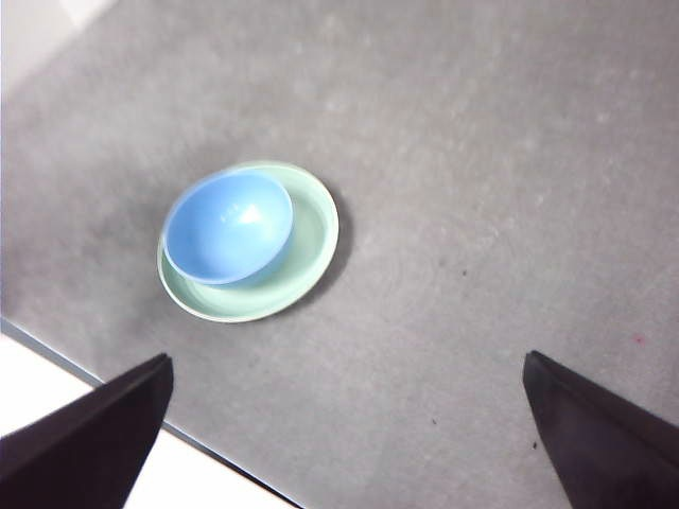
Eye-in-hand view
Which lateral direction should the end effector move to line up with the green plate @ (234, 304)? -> Left
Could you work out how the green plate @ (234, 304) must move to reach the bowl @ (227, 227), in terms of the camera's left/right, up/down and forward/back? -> 17 millimeters to the left, 83 millimeters up, 36 millimeters forward
